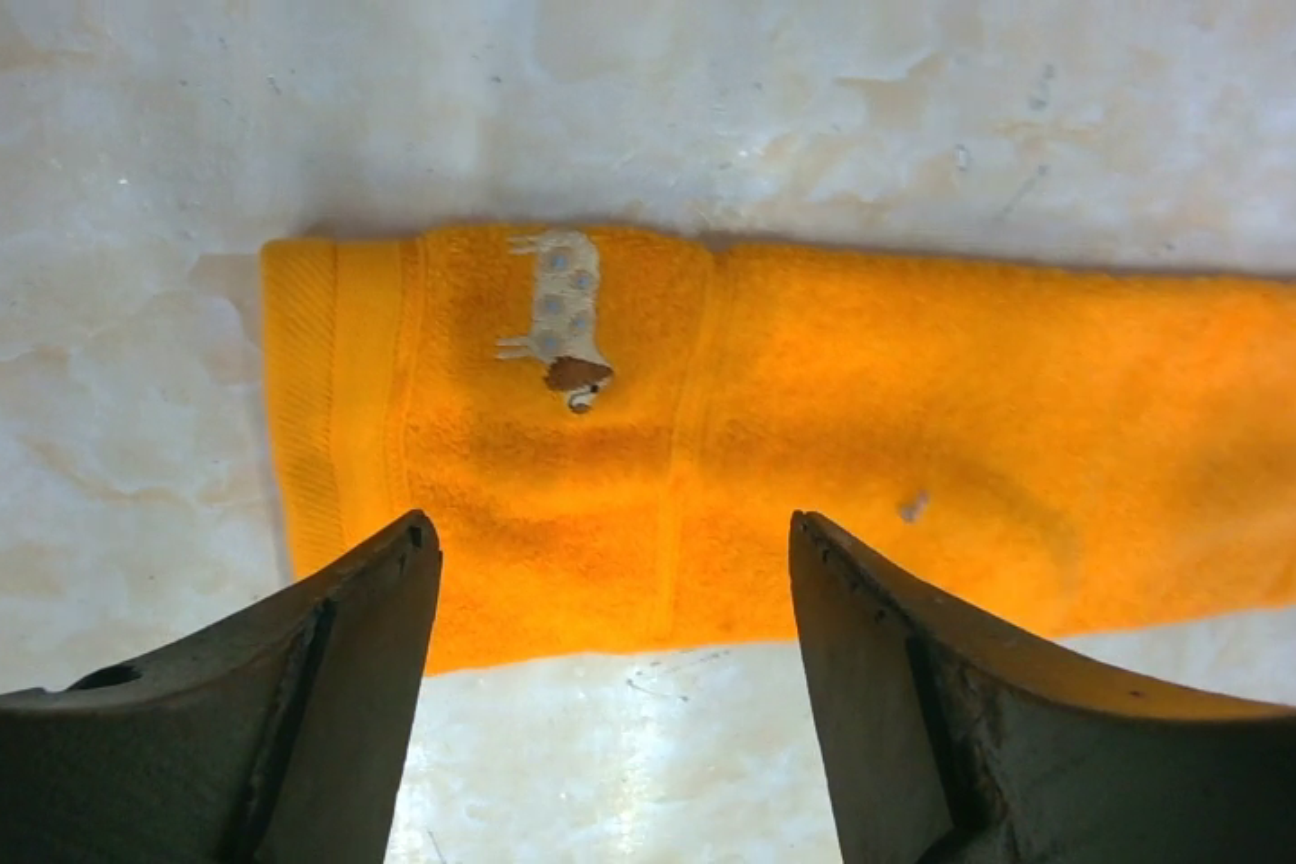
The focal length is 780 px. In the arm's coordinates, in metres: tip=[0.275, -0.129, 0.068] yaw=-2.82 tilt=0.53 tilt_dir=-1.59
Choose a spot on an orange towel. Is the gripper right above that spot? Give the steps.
Orange towel: at (1073, 436)
Where the gripper would land: (572, 434)
Gap right in the picture ≈ 0.151 m
Gap up in the picture ≈ -0.012 m
Picture right, in the arm's axes = (cos(yaw), sin(yaw)) = (cos(-2.82), sin(-2.82)) = (-0.949, -0.316)
Picture up, in the arm's axes = (-sin(yaw), cos(yaw)) = (0.316, -0.949)
Move = gap right · picture right + gap up · picture up = 0.151 · (-0.949, -0.316) + (-0.012) · (0.316, -0.949) = (-0.147, -0.036) m
Target = tip + move = (0.275, -0.129) + (-0.147, -0.036) = (0.128, -0.165) m
Distance to move = √((-0.147)² + (-0.036)²) = 0.151 m
Lined up (within 0.02 m)? 0.151 ≥ 0.02, so no
